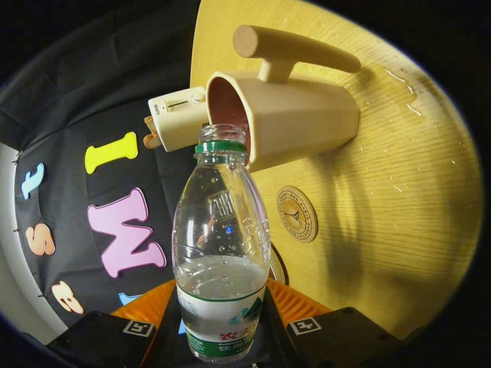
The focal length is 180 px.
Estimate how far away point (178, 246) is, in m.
0.099
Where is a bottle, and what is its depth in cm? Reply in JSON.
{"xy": [221, 227], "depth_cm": 9.4}
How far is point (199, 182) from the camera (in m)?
0.099
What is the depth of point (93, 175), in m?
0.613
